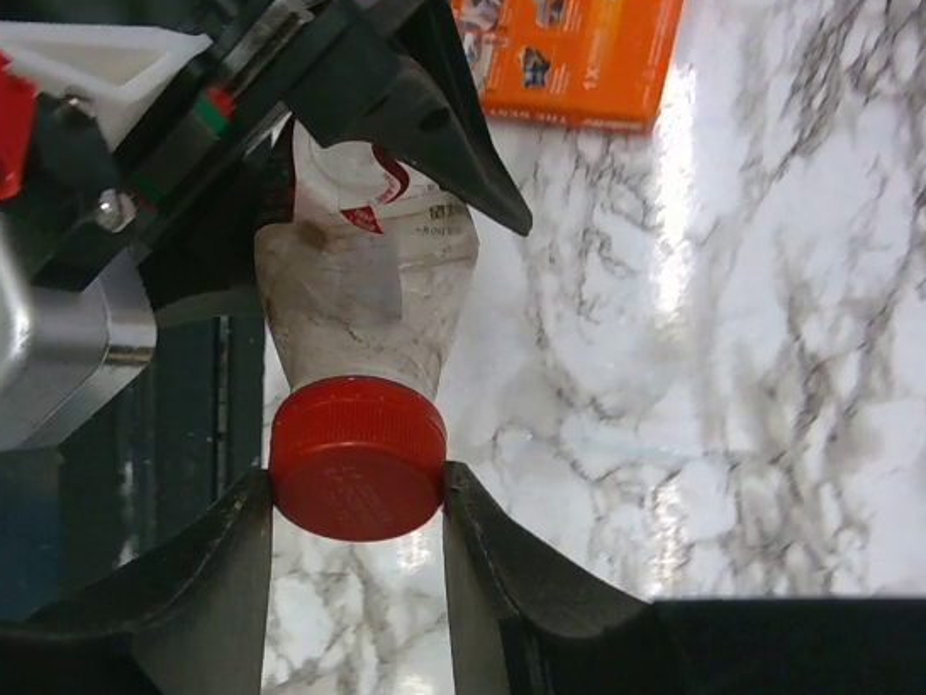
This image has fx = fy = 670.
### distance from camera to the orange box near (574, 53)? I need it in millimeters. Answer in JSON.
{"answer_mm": 336}

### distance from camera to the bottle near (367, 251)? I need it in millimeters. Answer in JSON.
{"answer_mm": 184}

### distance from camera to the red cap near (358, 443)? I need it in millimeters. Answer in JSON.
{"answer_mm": 130}

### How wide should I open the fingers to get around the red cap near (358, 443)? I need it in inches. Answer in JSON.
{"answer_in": 1.4}

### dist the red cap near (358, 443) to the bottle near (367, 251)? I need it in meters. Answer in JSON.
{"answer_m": 0.073}

